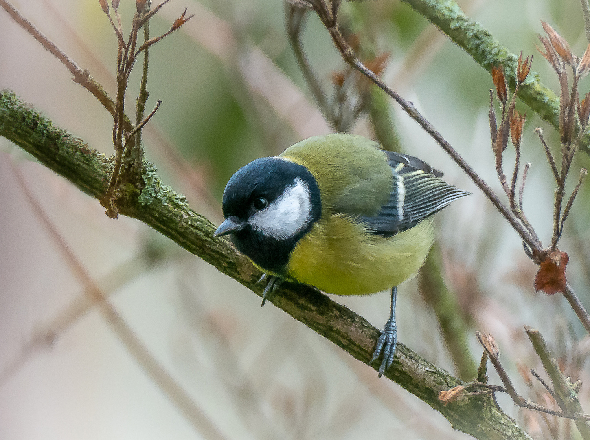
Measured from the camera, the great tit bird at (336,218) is 26.8 cm away.
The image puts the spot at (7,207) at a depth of 34.9 cm.
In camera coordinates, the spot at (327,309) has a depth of 25.2 cm.
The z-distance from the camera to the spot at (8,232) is 35.3 cm.
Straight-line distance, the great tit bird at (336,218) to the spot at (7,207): 17.1 cm.
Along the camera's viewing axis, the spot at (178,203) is 24.0 cm out.
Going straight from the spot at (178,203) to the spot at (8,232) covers 15.1 cm.
